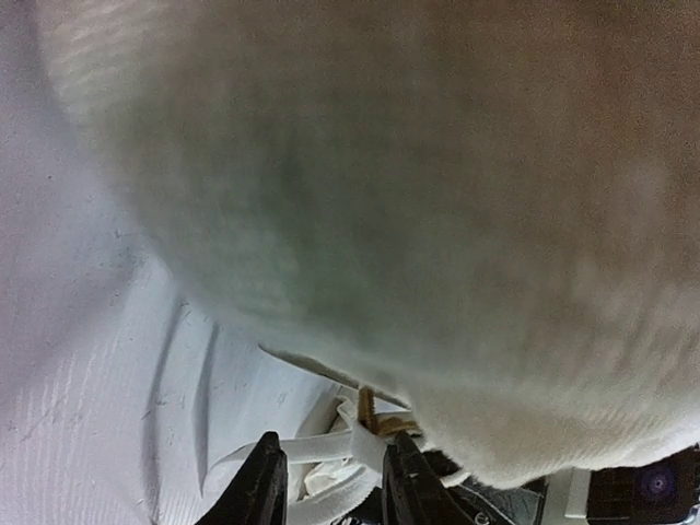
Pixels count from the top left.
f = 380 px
Q: Estimate how far from the lens the spot at x=337, y=404 is.
A: About 352 mm
Q: The spot at x=253, y=494 or the spot at x=130, y=86: which one is farther away from the camera?
A: The spot at x=130, y=86
Q: Measure the straight-line distance from the spot at x=253, y=494 to the spot at x=130, y=86.
A: About 105 mm
Q: Which object, the spot at x=39, y=232 or the spot at x=213, y=447, has more distance to the camera?
A: The spot at x=213, y=447
Q: What's the depth of the spot at x=38, y=321 in this frame?
A: About 85 mm
Q: What distance is there between the spot at x=39, y=232 and the spot at x=38, y=321?
A: About 27 mm
Q: Check: the spot at x=226, y=342 nearer than 400 mm to camera?
A: Yes
